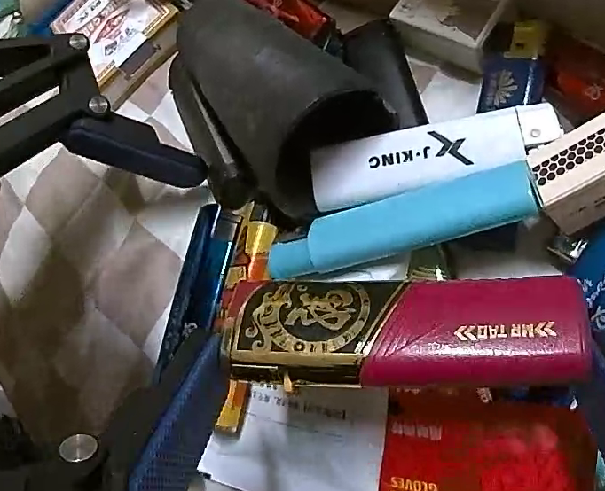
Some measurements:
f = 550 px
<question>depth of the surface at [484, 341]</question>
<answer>10.1 cm</answer>
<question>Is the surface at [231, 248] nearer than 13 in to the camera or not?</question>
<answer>Yes</answer>
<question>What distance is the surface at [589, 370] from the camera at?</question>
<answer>9.4 cm</answer>
